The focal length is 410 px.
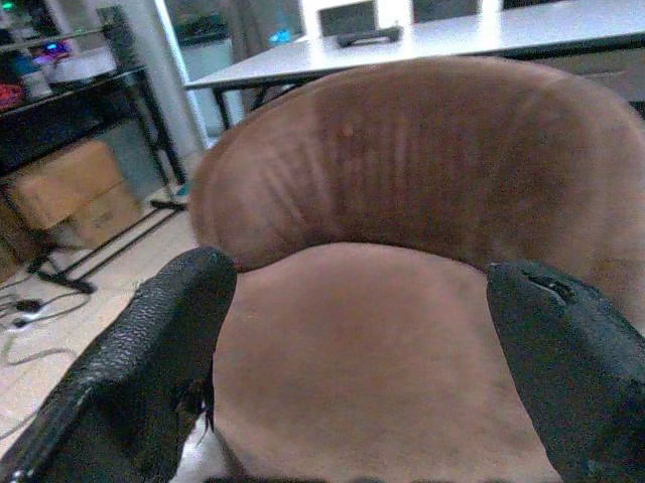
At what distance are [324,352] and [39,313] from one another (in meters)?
1.41

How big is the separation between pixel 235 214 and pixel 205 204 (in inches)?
2.47

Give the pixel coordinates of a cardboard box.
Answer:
[71, 192]

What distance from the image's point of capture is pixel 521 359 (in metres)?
0.09

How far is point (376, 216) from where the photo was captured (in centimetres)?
86.1

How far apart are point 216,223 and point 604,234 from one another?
25.73 inches

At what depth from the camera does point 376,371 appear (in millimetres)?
585

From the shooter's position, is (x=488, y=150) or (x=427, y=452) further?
(x=488, y=150)

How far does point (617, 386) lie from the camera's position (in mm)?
60

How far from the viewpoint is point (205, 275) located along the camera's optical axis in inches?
3.30

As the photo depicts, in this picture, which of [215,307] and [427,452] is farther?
[427,452]

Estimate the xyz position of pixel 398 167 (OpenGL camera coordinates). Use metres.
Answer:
(0.143, 0.145, -0.806)

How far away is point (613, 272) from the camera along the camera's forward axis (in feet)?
1.57

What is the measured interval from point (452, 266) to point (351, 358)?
298 mm

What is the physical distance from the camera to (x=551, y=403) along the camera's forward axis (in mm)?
75

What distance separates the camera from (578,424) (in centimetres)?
6.8

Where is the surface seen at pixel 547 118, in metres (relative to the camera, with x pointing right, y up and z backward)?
(0.337, 0.187, -0.620)

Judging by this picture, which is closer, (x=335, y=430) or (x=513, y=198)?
(x=335, y=430)
